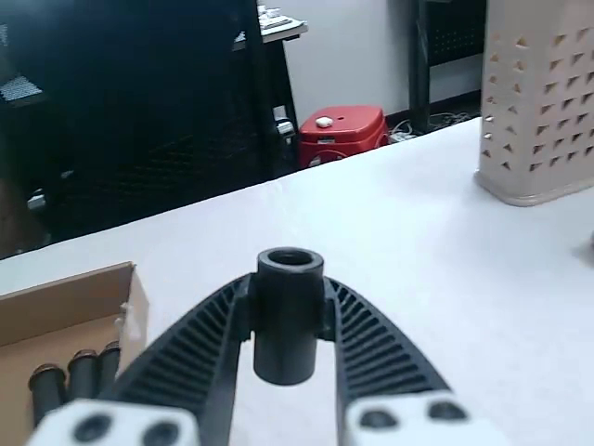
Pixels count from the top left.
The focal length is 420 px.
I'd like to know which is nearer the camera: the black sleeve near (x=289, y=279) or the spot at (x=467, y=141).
I'd say the black sleeve near (x=289, y=279).
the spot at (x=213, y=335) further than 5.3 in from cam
No.
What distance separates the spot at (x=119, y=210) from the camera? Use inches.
Its depth is about 30.0 in.
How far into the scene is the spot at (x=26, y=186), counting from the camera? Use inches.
The camera is 47.3 in from the spot at (x=26, y=186).
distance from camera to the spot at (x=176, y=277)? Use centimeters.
I'd estimate 33.6 cm.
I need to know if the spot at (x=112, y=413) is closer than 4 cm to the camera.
No.
